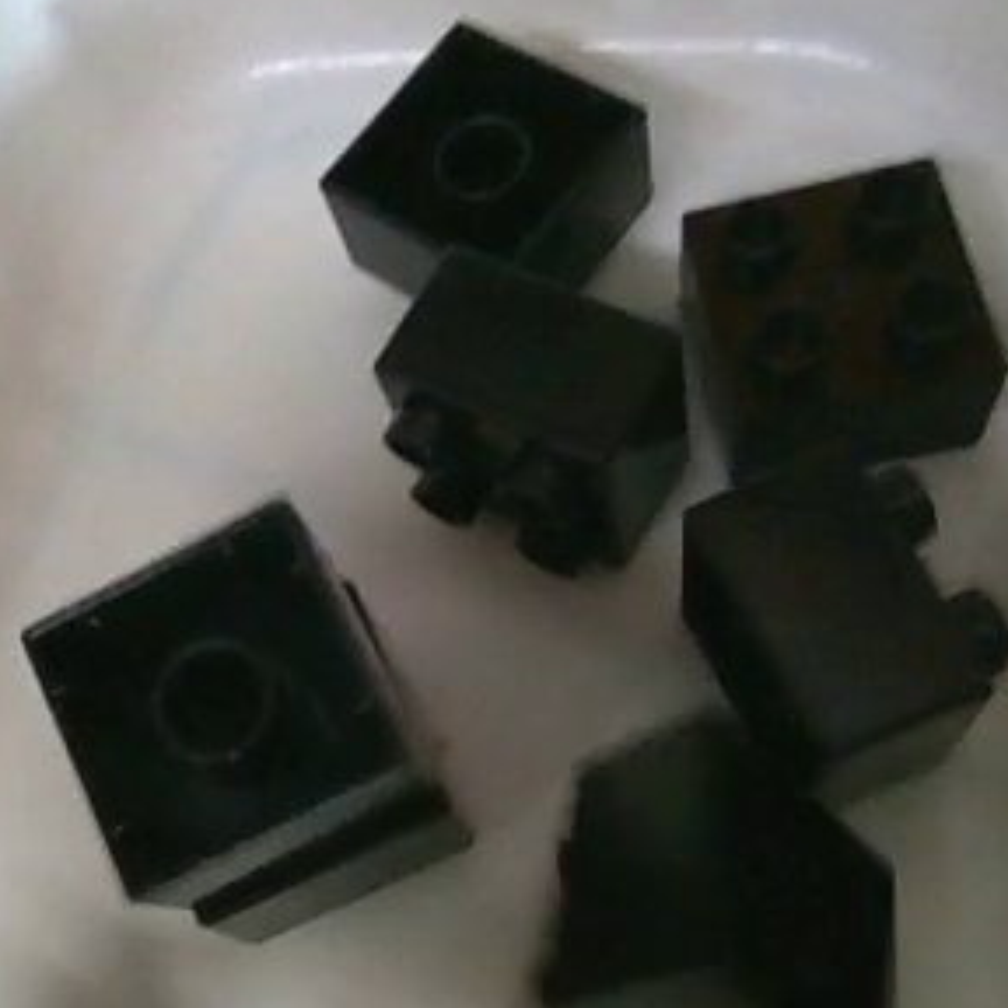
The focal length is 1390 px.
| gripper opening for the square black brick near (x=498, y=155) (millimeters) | 36 |
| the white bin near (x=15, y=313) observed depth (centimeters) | 20 |
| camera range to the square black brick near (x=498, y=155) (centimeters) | 18 |
